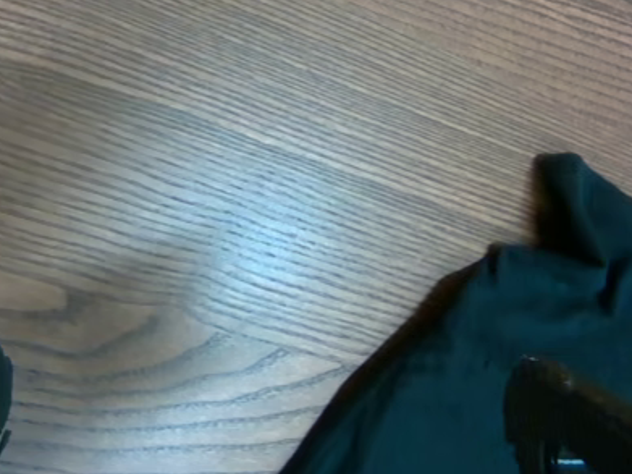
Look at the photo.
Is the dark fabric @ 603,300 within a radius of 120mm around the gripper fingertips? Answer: nope
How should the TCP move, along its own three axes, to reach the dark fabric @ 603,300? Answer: right by 188mm; down by 109mm; forward by 160mm
